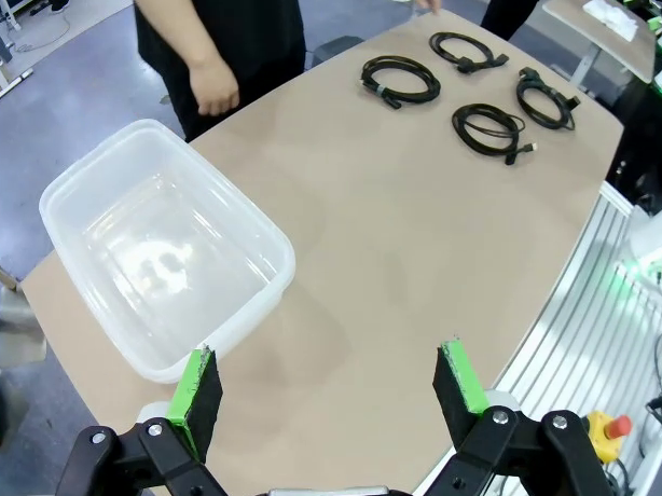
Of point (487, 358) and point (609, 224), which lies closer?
point (487, 358)

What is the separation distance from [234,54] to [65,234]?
0.466 m

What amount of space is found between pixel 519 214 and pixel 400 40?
19.94 inches

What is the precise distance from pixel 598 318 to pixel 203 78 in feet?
2.914

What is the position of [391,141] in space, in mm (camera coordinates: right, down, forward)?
(104, -182, 649)

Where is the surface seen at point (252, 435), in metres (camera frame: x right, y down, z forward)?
(-0.091, 0.218, 0.416)

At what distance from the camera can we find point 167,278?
0.499 m

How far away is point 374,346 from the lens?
1.574 ft

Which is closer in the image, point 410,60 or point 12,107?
point 410,60

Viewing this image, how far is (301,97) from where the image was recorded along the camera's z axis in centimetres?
69.2

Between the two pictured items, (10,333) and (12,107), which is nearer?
(10,333)

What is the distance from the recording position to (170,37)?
0.557 meters

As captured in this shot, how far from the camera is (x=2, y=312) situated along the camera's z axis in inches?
51.56

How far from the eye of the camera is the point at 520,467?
3.53 inches

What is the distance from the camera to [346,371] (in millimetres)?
462

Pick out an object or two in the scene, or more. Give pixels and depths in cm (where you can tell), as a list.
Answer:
- clear plastic bin (162, 251)
- group (486, 140): 67.5 cm

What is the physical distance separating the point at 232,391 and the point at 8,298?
163.8 cm

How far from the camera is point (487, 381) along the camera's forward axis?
46.3 cm
